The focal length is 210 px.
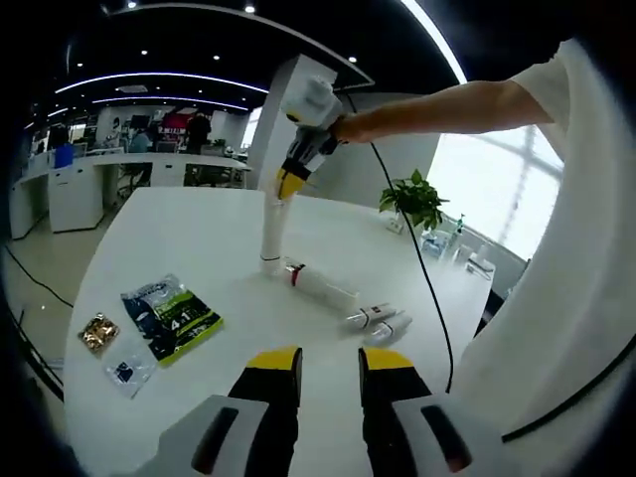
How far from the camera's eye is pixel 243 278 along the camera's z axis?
0.378 meters

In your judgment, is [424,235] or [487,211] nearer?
[424,235]

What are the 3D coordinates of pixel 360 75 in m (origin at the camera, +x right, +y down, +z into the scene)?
(0.509, -2.776, 2.399)

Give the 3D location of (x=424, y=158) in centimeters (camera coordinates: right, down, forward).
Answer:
(126.0, -121.4, 232.9)

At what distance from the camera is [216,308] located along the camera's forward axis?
284 mm

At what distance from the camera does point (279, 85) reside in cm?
224.8

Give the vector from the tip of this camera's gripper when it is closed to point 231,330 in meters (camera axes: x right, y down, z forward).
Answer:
(-0.134, 0.060, 0.136)

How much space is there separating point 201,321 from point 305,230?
52.4 centimetres

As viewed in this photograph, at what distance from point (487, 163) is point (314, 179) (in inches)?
115.34

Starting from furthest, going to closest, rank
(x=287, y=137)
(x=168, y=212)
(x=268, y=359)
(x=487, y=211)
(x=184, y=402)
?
1. (x=287, y=137)
2. (x=487, y=211)
3. (x=168, y=212)
4. (x=184, y=402)
5. (x=268, y=359)

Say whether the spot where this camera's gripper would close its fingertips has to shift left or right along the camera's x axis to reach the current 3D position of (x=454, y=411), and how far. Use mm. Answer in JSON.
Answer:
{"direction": "right", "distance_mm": 45}

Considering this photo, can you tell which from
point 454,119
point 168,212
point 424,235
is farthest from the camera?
point 424,235

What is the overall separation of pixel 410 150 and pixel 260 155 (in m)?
2.052

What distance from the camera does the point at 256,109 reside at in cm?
462.1

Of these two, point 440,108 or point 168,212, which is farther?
point 168,212

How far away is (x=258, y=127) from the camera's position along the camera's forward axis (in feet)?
8.691

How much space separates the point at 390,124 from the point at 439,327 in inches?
16.68

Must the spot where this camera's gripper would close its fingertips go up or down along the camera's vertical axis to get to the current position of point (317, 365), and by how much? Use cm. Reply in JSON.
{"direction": "down", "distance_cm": 10.2}

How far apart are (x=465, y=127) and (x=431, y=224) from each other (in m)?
1.068

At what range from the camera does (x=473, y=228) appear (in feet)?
6.588

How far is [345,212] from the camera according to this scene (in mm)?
1239

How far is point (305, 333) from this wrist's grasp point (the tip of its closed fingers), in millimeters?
195

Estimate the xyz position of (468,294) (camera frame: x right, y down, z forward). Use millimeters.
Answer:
(520, 157, 640)

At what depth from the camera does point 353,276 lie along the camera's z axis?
0.519 m

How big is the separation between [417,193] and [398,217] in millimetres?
184

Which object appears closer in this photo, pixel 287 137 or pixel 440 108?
pixel 440 108

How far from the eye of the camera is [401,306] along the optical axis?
45.0 cm
